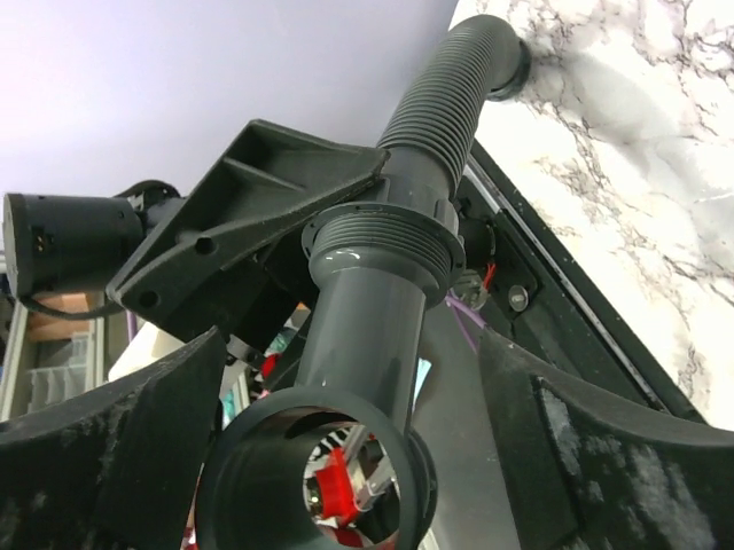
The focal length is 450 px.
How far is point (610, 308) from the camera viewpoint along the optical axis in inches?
16.31

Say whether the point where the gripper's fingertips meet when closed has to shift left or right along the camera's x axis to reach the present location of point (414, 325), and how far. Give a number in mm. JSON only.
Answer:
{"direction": "right", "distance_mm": 21}

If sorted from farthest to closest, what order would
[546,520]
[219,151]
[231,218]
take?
[219,151] > [231,218] > [546,520]

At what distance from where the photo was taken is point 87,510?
0.074m

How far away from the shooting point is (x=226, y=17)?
54.0cm

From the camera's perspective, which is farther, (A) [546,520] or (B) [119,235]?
(B) [119,235]

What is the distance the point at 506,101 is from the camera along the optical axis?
0.515 meters

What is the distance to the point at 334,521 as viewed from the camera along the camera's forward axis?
104.1cm

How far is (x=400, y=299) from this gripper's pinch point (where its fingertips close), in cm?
2.0

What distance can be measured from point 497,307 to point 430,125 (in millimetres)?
384

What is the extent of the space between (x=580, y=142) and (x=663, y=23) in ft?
0.359

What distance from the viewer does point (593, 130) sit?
413 millimetres

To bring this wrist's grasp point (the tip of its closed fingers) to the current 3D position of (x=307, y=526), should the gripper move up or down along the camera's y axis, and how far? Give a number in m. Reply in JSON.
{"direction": "down", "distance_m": 0.060}

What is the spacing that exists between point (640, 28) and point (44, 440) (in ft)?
1.521

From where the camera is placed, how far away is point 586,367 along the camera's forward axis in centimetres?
44.4

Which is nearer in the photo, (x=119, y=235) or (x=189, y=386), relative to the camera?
(x=189, y=386)

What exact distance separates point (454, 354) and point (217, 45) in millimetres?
517

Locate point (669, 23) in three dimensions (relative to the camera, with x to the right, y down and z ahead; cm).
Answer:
(23.1, -19.6, 34.4)

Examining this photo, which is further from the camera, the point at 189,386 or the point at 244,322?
the point at 244,322

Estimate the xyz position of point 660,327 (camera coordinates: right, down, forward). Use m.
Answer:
(0.241, 0.041, 0.370)

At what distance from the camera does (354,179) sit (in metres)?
0.167

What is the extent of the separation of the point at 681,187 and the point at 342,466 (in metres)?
0.949

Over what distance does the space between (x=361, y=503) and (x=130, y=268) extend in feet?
3.173

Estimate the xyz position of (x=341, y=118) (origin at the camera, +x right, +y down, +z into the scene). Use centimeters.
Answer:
(-4.5, -24.6, 69.7)

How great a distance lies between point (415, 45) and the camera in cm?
64.5

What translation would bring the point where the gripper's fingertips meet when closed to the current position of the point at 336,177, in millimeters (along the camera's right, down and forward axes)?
(-7, -58, 25)

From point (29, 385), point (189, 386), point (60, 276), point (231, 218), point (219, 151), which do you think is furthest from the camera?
point (29, 385)
